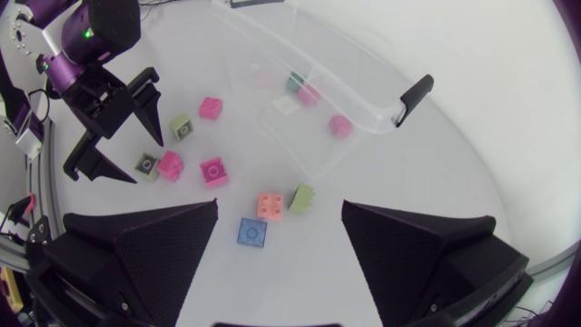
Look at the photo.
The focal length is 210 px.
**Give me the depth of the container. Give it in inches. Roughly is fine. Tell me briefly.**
Looks like 6 inches.

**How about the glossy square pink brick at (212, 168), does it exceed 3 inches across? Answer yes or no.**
no

